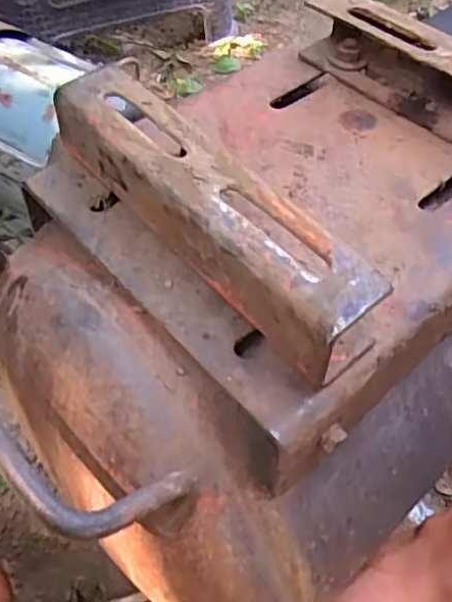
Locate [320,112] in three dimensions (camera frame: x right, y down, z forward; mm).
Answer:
(49, -98, 328)

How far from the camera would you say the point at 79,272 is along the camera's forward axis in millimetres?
277

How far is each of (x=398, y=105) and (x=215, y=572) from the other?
234mm

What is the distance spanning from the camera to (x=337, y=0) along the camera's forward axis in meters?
0.326

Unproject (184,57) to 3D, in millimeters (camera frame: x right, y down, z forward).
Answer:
(-57, -329, 850)

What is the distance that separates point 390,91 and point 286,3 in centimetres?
69.9

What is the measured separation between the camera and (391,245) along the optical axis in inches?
10.85

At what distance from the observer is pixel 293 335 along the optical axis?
0.726 ft

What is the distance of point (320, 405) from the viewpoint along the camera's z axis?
23.3 cm

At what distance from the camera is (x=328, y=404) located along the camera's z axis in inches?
9.23

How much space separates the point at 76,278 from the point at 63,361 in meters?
0.037

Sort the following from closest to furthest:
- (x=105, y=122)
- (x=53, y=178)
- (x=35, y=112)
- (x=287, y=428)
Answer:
1. (x=287, y=428)
2. (x=105, y=122)
3. (x=53, y=178)
4. (x=35, y=112)

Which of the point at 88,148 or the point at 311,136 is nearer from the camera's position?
the point at 88,148

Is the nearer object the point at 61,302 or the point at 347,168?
the point at 61,302

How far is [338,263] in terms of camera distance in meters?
0.220

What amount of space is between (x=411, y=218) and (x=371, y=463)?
107 mm

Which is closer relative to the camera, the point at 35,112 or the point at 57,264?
the point at 57,264

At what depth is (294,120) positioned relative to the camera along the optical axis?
32.3 centimetres

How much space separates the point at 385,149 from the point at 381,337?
0.362ft

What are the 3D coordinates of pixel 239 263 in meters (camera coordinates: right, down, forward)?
(0.005, -0.013, 0.226)

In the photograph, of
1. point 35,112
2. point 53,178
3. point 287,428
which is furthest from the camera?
point 35,112

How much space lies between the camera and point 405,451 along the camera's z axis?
0.974ft
